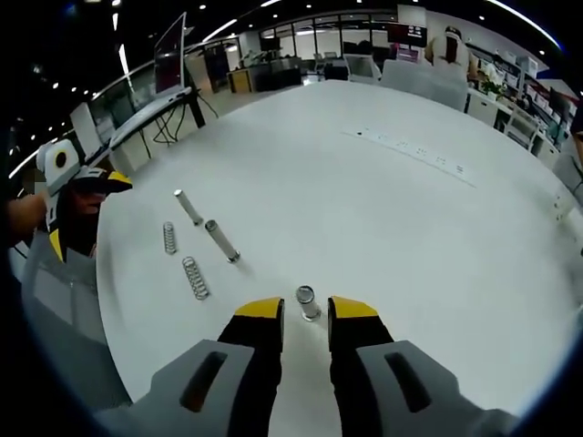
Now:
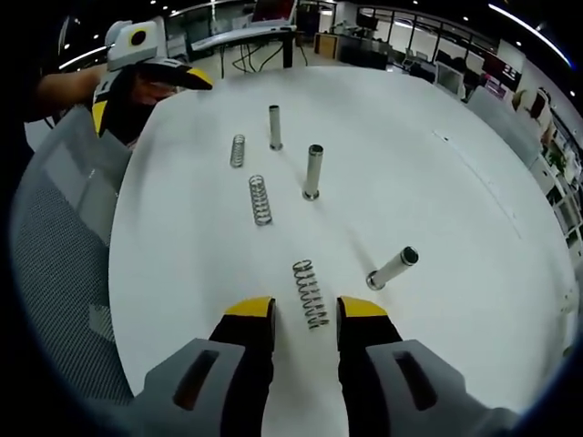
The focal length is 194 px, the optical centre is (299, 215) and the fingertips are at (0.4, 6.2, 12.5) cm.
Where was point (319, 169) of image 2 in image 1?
[224, 238]
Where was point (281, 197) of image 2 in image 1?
[212, 268]
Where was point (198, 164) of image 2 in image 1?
[145, 259]
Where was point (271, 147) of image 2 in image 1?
[194, 224]
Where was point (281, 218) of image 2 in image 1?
[216, 288]
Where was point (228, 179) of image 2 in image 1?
[168, 266]
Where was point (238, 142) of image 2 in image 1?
[167, 229]
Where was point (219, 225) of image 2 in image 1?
[173, 308]
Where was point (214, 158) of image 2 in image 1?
[155, 249]
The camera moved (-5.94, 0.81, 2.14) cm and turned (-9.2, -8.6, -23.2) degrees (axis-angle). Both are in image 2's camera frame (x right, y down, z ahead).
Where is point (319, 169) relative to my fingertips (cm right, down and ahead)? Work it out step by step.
Same point in image 1: (224, 238)
Lens distortion: too large to triangulate
Depth by eye ≈ 16.0 cm
Right of the camera = (x - centre x) × depth / focal length = (319 - 299) × 16.0 / 194 = 1.6 cm
Down from the camera = (y - centre y) × depth / focal length = (169 - 215) × 16.0 / 194 = -3.8 cm
From the fingertips = (right, down, depth) - fingertips = (1.6, -3.8, 16.0) - (0.4, 6.2, 12.5) = (1.2, -10.0, 3.5) cm
Between the fingers? no
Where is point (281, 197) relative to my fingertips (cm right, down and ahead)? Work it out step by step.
Same point in image 1: (212, 268)
Lens distortion: too large to triangulate
Depth by eye ≈ 19.0 cm
Right of the camera = (x - centre x) × depth / focal length = (281 - 299) × 19.0 / 194 = -1.8 cm
Down from the camera = (y - centre y) × depth / focal length = (197 - 215) × 19.0 / 194 = -1.8 cm
From the fingertips = (right, down, depth) - fingertips = (-1.8, -1.8, 19.0) - (0.4, 6.2, 12.5) = (-2.2, -8.0, 6.5) cm
Between the fingers? no
